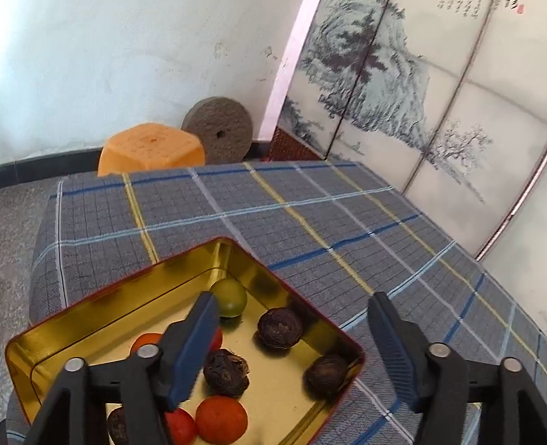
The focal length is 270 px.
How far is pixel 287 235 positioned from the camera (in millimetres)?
373

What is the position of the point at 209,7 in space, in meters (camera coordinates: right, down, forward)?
(-0.367, -1.146, 1.097)

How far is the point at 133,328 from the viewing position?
0.207 meters

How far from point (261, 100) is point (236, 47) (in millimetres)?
428

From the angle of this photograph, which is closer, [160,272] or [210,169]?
[160,272]

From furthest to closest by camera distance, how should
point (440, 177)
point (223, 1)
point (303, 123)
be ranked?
point (303, 123) → point (223, 1) → point (440, 177)

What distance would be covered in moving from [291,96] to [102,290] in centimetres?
169.0

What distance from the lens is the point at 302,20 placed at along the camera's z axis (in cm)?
135.9

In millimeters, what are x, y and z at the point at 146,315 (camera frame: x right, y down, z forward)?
(-118, 85, 222)

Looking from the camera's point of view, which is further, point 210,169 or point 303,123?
point 303,123

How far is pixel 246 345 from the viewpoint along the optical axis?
230 millimetres

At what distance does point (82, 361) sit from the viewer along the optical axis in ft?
0.210

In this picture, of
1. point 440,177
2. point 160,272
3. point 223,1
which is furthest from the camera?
point 223,1

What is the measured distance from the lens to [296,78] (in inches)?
60.72

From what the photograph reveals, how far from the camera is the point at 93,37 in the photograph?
890mm

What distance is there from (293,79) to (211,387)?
5.685 feet

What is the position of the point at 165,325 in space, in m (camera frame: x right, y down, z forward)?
(-0.100, 0.092, 0.223)

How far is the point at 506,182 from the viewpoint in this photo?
64.0 centimetres

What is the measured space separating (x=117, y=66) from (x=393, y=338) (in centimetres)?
156.4

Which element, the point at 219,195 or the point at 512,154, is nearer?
the point at 219,195

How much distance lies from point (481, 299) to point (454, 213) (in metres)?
0.591

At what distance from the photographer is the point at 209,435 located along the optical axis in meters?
0.143

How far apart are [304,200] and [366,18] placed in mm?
1243
